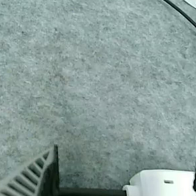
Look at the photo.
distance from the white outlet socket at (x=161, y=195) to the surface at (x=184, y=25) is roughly 8.1 inches
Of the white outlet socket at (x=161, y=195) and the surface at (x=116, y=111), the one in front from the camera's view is the white outlet socket at (x=161, y=195).
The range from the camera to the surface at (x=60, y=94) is 8.6 inches.
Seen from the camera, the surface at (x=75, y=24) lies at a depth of 10.6 inches.
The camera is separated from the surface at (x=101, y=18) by 11.2 inches.
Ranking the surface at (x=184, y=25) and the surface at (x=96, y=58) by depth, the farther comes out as the surface at (x=184, y=25).
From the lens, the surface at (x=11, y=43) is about 9.1 inches away.
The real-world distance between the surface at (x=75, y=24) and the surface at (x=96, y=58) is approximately 1.6 inches.
